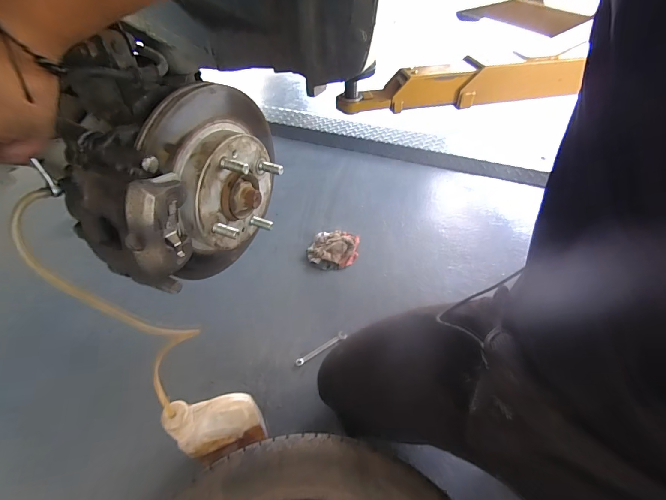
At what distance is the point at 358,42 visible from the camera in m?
0.546

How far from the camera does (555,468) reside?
315mm

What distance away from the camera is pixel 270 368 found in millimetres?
791

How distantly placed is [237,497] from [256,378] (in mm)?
307

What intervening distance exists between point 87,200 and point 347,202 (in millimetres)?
993

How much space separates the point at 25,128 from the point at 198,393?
0.627 metres

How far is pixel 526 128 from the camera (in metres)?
1.292

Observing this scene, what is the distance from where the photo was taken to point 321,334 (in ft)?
2.819

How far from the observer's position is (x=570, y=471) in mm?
306

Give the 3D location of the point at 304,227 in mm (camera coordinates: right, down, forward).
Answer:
(-96, -77, 1142)

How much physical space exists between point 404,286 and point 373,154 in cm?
69.5

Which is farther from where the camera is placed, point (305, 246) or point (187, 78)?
point (305, 246)

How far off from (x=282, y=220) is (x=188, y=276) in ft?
2.519

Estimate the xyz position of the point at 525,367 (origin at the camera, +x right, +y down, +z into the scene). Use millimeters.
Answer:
(198, 121, 348)

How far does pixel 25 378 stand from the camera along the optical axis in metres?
0.734

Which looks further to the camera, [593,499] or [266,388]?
[266,388]

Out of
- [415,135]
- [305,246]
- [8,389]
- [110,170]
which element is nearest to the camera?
[110,170]

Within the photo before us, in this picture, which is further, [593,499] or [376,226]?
[376,226]

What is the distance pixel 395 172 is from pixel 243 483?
114.0 centimetres

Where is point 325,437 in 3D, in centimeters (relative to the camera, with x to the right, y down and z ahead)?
(-1.1, 29.9, 53.9)

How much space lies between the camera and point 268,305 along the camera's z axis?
3.000 feet

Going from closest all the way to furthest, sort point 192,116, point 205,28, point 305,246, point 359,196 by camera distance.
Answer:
point 192,116 → point 205,28 → point 305,246 → point 359,196

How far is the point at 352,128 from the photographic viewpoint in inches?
60.35
